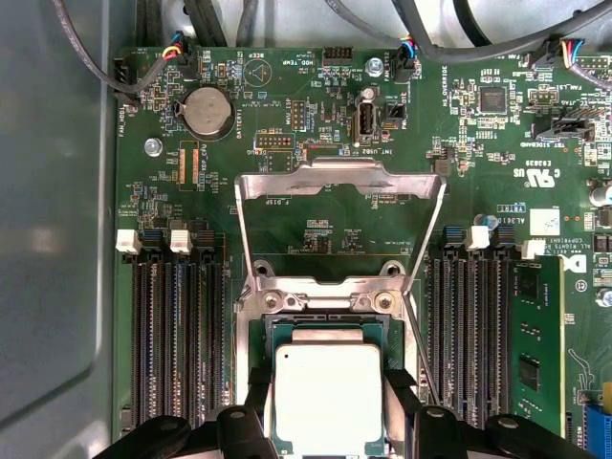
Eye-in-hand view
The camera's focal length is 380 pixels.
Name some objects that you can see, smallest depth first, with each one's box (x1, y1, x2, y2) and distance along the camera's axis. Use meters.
black square chip: [518, 356, 539, 391], 0.143 m
black square chip: [516, 268, 539, 300], 0.144 m
black memory slot: [164, 263, 177, 415], 0.156 m
green motherboard: [114, 49, 612, 446], 0.157 m
black memory slot: [174, 262, 188, 417], 0.157 m
black memory slot: [499, 260, 512, 413], 0.157 m
black memory slot: [476, 259, 490, 428], 0.157 m
black memory slot: [131, 261, 144, 429], 0.157 m
black memory slot: [186, 263, 202, 428], 0.157 m
black memory slot: [487, 260, 501, 417], 0.158 m
black memory slot: [205, 262, 224, 412], 0.158 m
black memory slot: [464, 260, 478, 425], 0.158 m
black memory slot: [453, 259, 466, 418], 0.158 m
black memory slot: [440, 258, 454, 406], 0.158 m
black memory slot: [427, 259, 442, 391], 0.159 m
black square chip: [479, 86, 507, 114], 0.163 m

